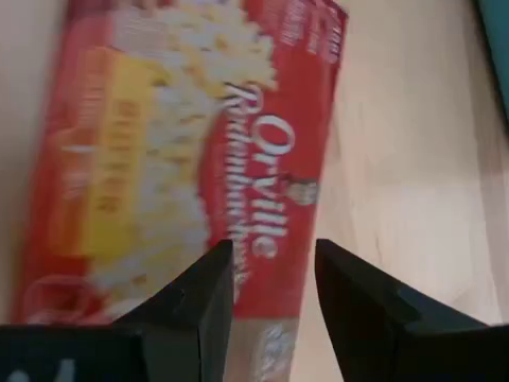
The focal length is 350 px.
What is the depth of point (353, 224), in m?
0.167
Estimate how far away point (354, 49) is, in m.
0.163
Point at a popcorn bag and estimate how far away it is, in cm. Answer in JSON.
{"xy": [186, 133], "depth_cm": 11.3}
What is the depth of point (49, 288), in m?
0.100
